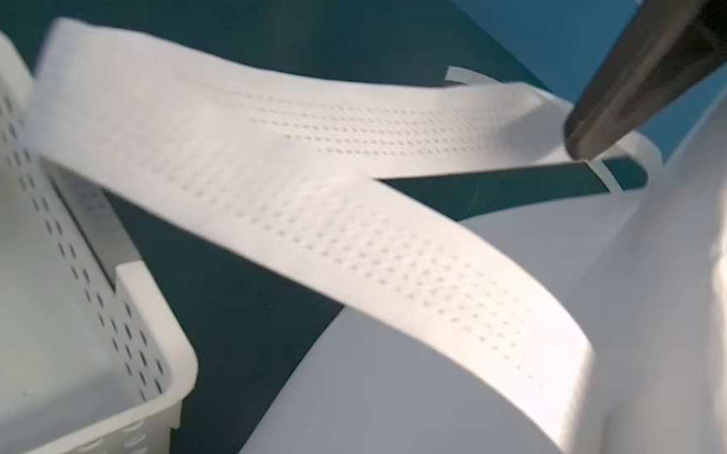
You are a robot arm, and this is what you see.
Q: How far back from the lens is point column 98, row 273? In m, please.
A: 0.288 m.
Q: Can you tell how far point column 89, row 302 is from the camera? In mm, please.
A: 324 mm.
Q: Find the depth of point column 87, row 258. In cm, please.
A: 29.3 cm.
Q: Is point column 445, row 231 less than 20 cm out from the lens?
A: Yes.
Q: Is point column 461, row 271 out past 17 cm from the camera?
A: No.
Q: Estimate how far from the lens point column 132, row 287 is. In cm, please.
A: 25.5 cm.
